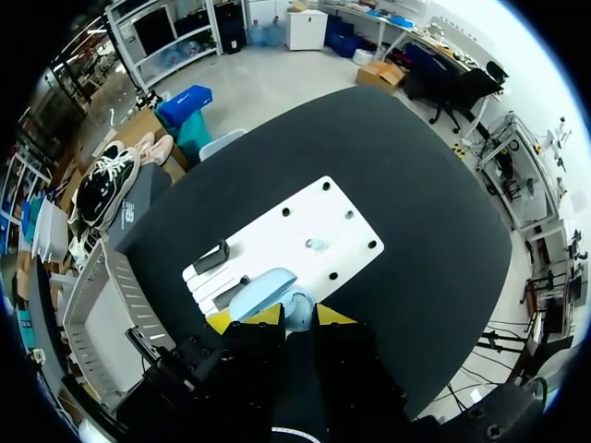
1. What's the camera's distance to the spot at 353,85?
The depth is 151.0 cm.
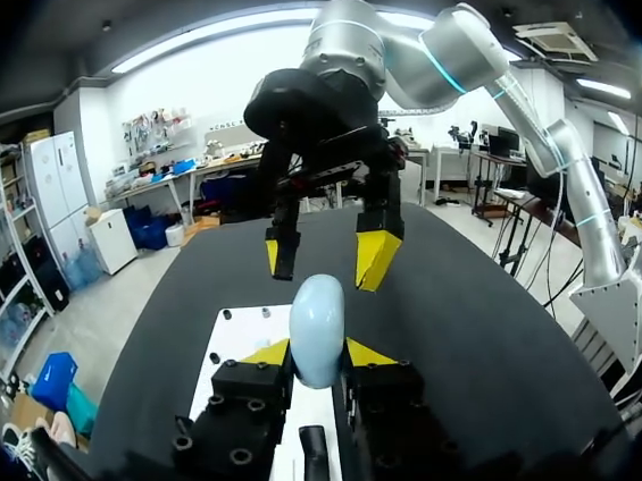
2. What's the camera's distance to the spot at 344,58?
The depth is 17.5 cm.
